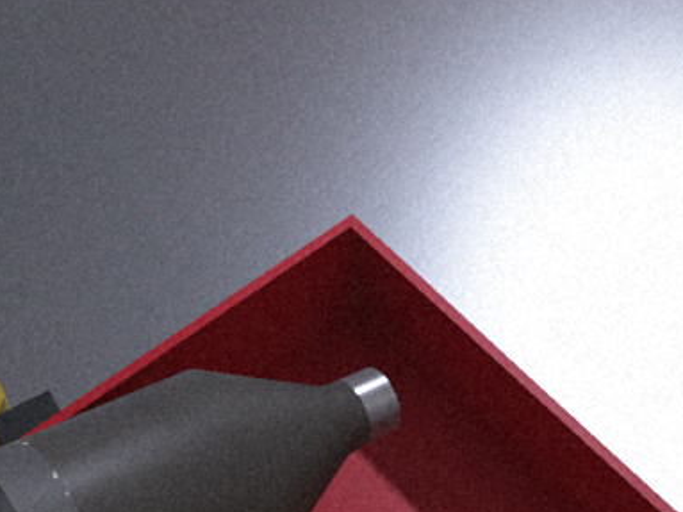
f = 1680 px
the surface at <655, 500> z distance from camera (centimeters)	67.5
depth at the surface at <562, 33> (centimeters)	94.1
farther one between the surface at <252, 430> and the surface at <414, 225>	surface at <414, 225>
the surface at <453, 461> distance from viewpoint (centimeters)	77.5
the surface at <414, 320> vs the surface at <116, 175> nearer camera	surface at <414, 320>
